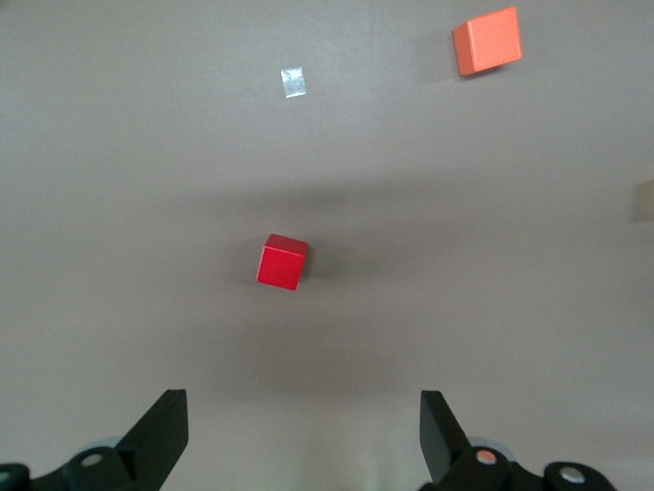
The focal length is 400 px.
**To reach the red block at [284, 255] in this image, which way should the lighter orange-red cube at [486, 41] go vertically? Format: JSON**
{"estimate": "down"}

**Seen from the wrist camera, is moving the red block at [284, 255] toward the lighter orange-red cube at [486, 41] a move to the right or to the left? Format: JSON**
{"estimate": "right"}

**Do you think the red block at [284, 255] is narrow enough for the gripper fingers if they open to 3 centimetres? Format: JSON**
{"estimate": false}

